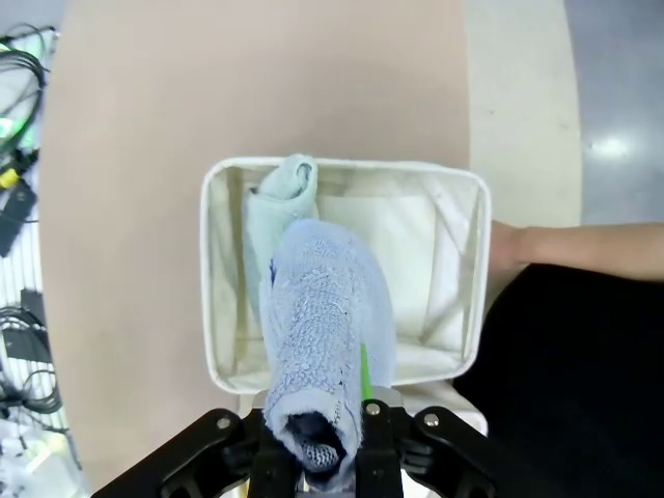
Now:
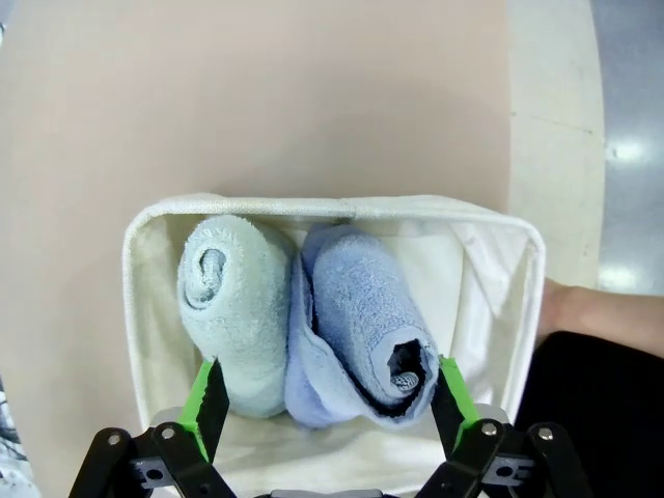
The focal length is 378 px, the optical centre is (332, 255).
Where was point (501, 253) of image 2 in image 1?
[461, 203]
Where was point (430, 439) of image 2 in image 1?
[417, 348]
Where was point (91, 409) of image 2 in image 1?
[135, 351]
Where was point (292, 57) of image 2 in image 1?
[303, 66]
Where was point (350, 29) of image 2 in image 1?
[346, 45]
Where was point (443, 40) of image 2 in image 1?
[416, 51]
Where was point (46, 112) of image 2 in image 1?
[104, 105]
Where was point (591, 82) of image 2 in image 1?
[566, 79]
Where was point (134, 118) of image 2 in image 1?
[183, 111]
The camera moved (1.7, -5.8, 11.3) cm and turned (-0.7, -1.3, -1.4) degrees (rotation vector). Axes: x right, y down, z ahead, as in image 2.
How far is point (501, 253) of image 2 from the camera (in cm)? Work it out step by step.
Match in image 1: (461, 203)
Lens distortion: too large to triangulate
Depth by eye ≈ 28.9 cm
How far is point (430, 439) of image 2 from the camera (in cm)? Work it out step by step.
Match in image 1: (417, 348)
Lens distortion: too large to triangulate
Depth by eye ≈ 29.7 cm
